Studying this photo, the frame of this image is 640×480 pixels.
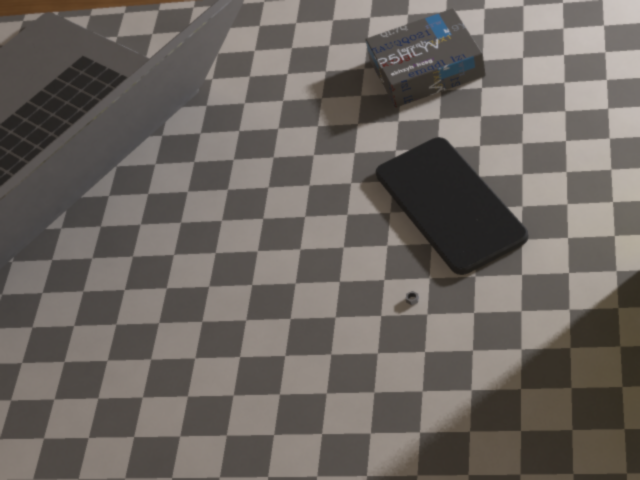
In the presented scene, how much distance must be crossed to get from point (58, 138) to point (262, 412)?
25.9cm

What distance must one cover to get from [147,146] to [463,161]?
299 mm

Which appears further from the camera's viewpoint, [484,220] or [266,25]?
[266,25]

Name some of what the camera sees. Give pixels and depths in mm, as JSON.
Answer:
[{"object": "phone", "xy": [451, 205], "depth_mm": 1168}]

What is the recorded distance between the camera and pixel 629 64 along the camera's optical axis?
125.3 centimetres

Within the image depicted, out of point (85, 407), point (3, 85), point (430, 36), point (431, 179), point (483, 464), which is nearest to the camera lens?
point (483, 464)

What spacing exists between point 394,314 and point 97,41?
1.551 ft

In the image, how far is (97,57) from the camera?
4.517ft

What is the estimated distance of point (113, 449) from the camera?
1.074 m

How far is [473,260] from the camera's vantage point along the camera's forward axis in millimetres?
1124

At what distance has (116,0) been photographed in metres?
2.841

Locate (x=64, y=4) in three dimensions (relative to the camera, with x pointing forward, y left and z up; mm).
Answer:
(2864, 522, 481)

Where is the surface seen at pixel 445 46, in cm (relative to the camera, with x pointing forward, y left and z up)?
(127.1, -11.4, 17.5)

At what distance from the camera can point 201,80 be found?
1.306 m

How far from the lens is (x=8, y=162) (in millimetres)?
1296

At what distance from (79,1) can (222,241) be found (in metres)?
1.780

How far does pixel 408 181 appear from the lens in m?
1.195
